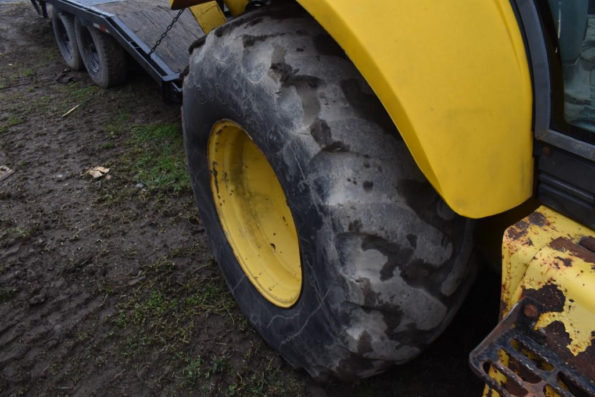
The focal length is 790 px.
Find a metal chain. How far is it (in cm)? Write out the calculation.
Pixel: (166, 31)
Edge pixels: (148, 56), (183, 8)
Size in pixels = √((183 - 148)² + (56 - 8)²) = 59 px
Physical size ≈ 35.8 cm
Distance = focal length · physical size / size in pixels = 790 · 35.8 / 59 = 479.4 cm
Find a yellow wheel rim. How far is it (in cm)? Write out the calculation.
Pixel: (254, 215)
Edge pixels: (221, 122), (289, 306)
Size in pixels = √((289 - 221)² + (306 - 122)²) = 196 px
Physical size ≈ 80.1 cm
Distance = focal length · physical size / size in pixels = 790 · 80.1 / 196 = 322.9 cm
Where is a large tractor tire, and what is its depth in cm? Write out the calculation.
Pixel: (316, 201)
Edge pixels: (227, 26), (400, 362)
Size in pixels = √((400 - 227)² + (362 - 26)²) = 378 px
Physical size ≈ 121.6 cm
Distance = focal length · physical size / size in pixels = 790 · 121.6 / 378 = 254.1 cm
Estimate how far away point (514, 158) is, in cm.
224.1
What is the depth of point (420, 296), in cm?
249.0
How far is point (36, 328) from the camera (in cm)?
339.1
